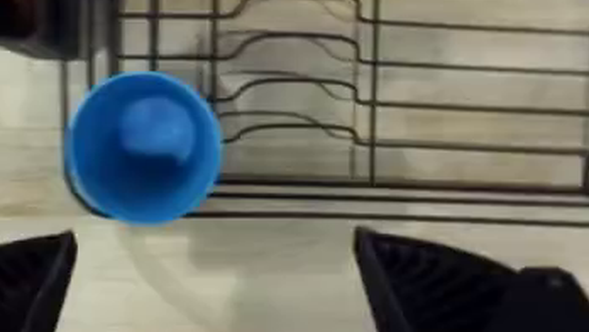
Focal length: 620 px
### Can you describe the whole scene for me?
A blue cup is seen from above at the left side of a dark wire rack, which sits on a pale, wood-like surface. Black gripper fingers reach in from the bottom of the view, and another dark object is partly visible in the top left corner.

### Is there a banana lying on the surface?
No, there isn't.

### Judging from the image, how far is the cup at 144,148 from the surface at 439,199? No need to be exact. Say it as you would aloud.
twenty-two centimetres

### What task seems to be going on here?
Probably placing or picking up a cup at a rack.

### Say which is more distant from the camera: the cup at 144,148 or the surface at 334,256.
the surface at 334,256

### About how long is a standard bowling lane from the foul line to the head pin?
About 18 metres (60 feet).

